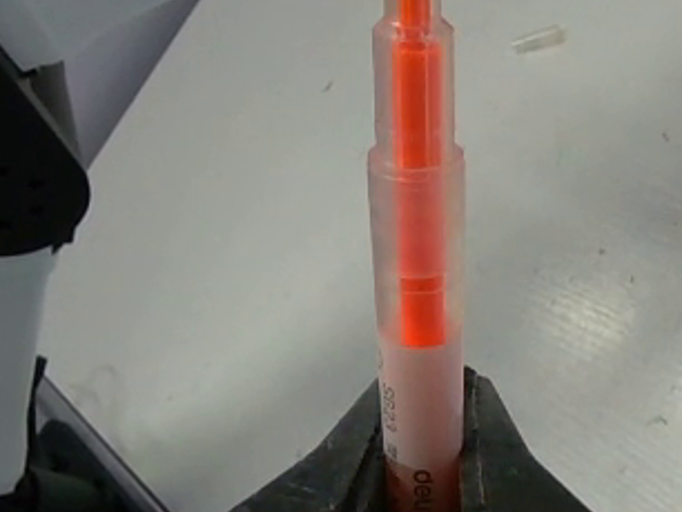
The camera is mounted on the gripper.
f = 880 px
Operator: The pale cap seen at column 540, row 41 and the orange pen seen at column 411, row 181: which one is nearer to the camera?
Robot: The orange pen is in front.
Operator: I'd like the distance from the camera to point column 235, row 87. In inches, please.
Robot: Looks like 29.3 in.
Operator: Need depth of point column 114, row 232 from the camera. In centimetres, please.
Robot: Point column 114, row 232 sits about 76.4 cm away.
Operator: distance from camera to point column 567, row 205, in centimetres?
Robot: Approximately 50.2 cm.
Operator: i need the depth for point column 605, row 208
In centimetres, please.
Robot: Looks like 48.6 cm.
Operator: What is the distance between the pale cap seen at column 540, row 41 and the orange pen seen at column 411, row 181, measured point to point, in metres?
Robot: About 0.509 m, straight-line.
